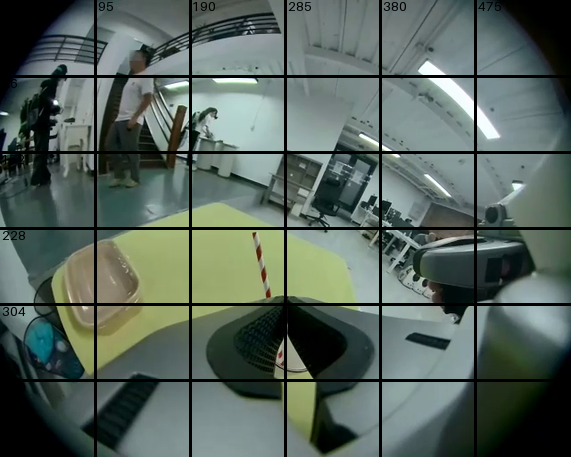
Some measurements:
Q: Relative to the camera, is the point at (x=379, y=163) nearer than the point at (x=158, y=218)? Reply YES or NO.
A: NO
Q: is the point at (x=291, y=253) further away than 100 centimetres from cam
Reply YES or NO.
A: NO
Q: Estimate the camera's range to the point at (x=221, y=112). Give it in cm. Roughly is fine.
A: 269 centimetres
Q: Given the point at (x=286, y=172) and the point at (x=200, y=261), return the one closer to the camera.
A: the point at (x=200, y=261)
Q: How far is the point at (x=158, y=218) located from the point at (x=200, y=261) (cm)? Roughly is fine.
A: 107 centimetres
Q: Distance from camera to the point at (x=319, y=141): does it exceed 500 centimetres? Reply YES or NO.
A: NO
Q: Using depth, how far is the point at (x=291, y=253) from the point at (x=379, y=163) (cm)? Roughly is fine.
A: 544 centimetres
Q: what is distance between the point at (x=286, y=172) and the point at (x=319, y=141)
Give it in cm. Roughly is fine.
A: 101 centimetres
